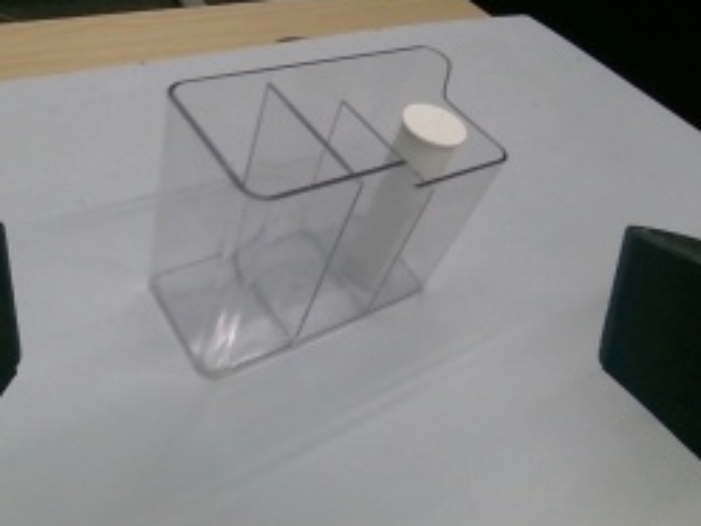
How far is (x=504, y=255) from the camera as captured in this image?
35.4 cm

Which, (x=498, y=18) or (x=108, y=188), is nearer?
(x=108, y=188)

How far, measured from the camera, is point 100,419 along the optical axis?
0.726 ft

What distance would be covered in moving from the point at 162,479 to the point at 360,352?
0.338 ft

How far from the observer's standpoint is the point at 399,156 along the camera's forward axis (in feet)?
0.80

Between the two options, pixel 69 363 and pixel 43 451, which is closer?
pixel 43 451

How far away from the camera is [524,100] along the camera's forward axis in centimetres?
48.2

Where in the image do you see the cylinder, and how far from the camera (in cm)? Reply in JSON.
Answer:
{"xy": [431, 139], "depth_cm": 23.8}

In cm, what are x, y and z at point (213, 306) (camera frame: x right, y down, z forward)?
(-4.9, 1.6, 21.7)

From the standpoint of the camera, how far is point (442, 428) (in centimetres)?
26.6

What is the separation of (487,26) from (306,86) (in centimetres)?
37.1

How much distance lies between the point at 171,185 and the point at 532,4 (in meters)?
0.91

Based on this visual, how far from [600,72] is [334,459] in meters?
0.46

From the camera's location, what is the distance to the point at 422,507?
0.788ft

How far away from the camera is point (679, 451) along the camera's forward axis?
0.30m

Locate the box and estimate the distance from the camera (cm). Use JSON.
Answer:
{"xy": [236, 284], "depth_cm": 20.5}

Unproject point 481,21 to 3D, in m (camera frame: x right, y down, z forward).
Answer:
(0.116, -0.217, 0.562)

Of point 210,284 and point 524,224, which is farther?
point 524,224

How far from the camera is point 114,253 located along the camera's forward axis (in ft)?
0.90
